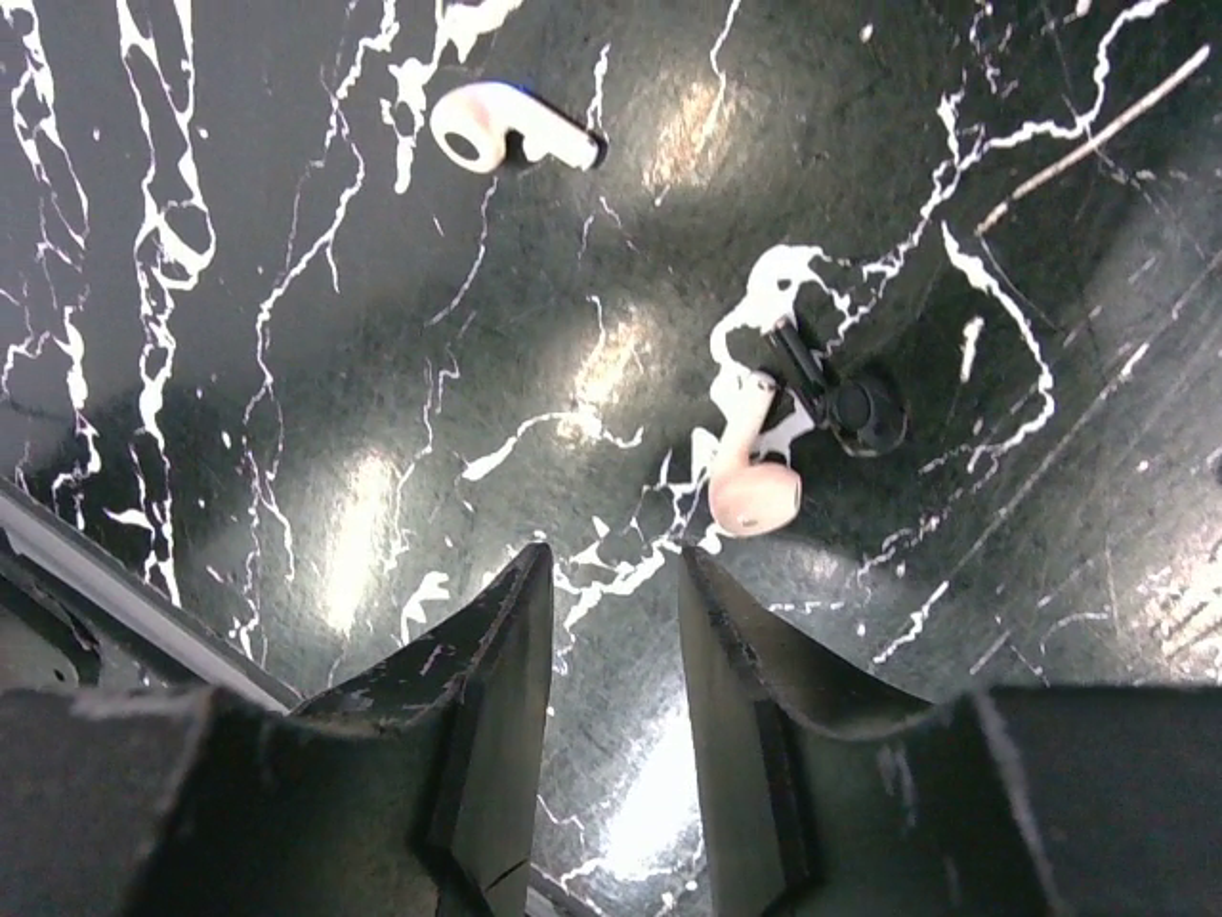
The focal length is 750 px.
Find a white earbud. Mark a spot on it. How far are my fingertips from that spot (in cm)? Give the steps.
Where the fingertips would meet: pixel (609, 564), depth ≈ 14.9 cm
White earbud: pixel (478, 113), depth ≈ 13.9 cm
Forward = object depth − fingertip depth = 13.9 − 14.9 = -1.0 cm
Right of the fingertips ≈ -2.4 cm
Down from the fingertips ≈ -8.5 cm
Straight-line distance = √(forward² + right² + down²) = √((-1.0)² + (-2.4)² + (-8.5)²) = 8.9 cm
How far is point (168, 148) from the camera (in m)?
0.186
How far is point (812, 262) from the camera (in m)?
0.135
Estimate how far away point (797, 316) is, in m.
0.140
